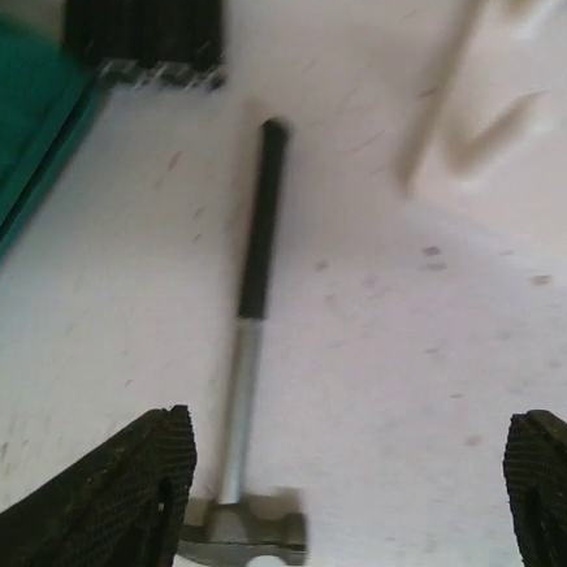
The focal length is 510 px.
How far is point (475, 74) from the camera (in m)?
0.224
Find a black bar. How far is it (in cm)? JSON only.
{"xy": [275, 131], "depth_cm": 20.3}
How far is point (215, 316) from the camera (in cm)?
20.1
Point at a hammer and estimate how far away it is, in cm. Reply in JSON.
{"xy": [232, 537], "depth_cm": 18.0}
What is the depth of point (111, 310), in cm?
19.5
